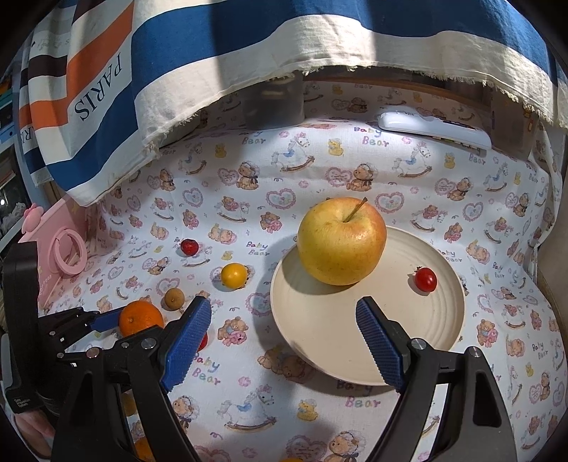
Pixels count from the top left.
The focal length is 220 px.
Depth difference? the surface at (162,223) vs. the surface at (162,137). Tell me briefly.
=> 0.186m.
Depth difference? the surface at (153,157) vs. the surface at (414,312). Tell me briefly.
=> 0.036m.
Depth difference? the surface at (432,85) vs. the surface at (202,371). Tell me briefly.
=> 0.073m.
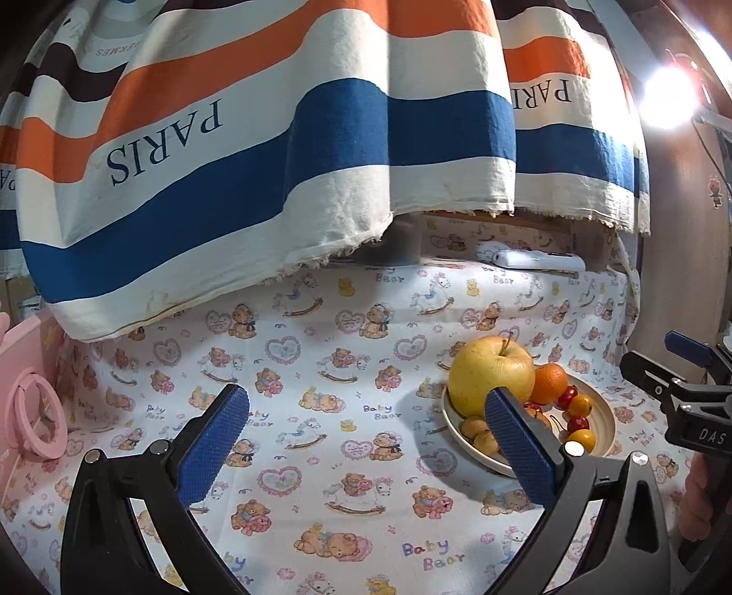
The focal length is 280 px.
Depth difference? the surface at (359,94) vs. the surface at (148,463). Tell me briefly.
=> 0.095m.
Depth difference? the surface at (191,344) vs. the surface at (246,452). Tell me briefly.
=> 0.037m.
